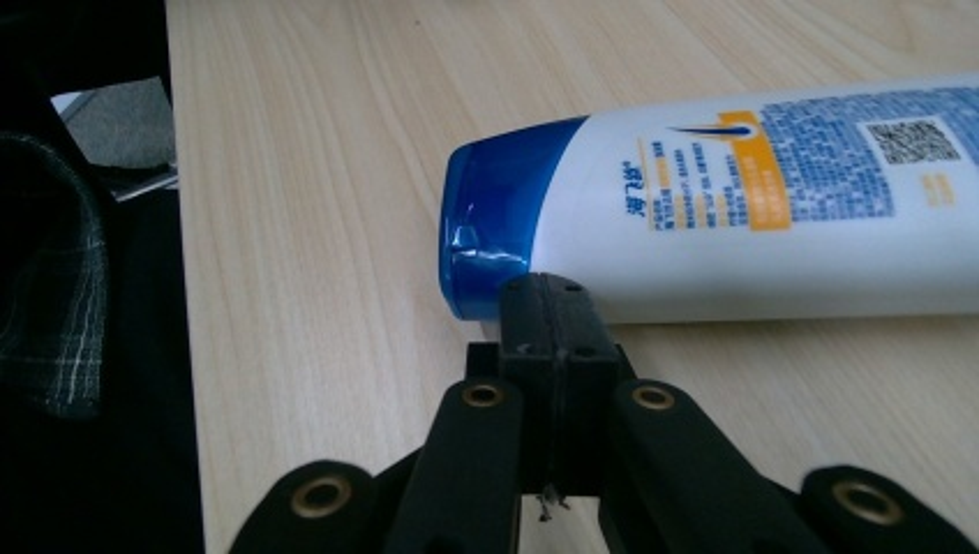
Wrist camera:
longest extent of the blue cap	45 millimeters
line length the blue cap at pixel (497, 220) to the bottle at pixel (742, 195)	53 millimeters
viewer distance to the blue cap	118 millimeters
